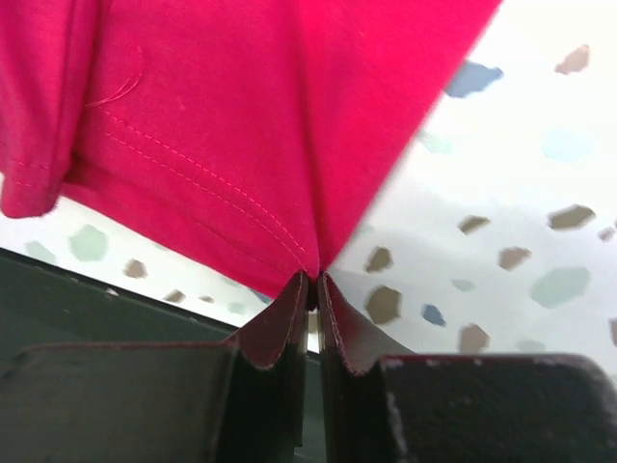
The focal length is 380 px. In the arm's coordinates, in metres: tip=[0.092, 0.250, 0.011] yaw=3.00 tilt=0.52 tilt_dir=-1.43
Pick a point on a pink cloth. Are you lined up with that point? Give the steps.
Pink cloth: at (243, 129)
Spot straight below the gripper: (312, 283)
Error right in the image ≈ -0.023 m
Error up in the image ≈ 0.058 m
Image right, in the arm's axes = (cos(yaw), sin(yaw)) = (cos(3.00), sin(3.00)) = (-0.990, 0.141)
Image up, in the arm's axes = (-sin(yaw), cos(yaw)) = (-0.141, -0.990)
Move = error right * image right + error up * image up = -0.023 * (-0.990, 0.141) + 0.058 * (-0.141, -0.990) = (0.015, -0.061) m
Target = tip + move = (0.092, 0.250) + (0.015, -0.061) = (0.107, 0.189) m
Distance to move = sqrt(0.015^2 + (-0.061)^2) = 0.063 m
Lined up (within 0.02 m)? 0.063 >= 0.02, so no
